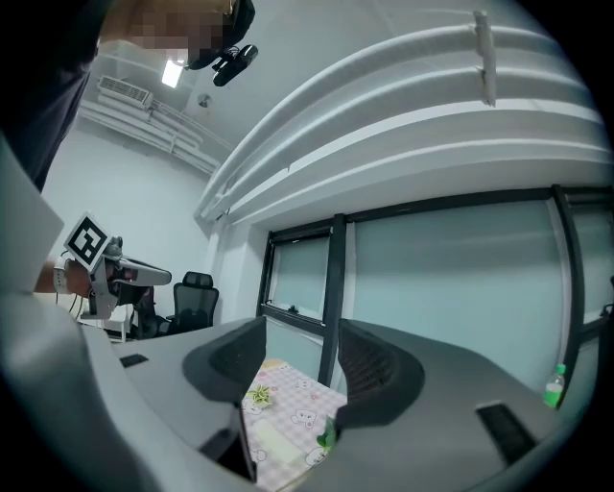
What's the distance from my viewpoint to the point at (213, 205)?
~1.753 m
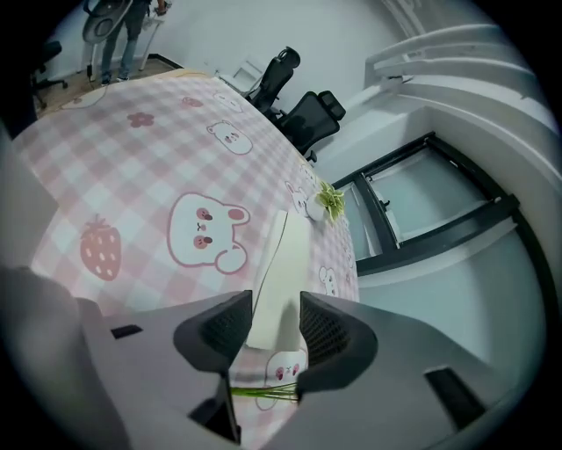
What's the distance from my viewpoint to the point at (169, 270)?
~0.092 m
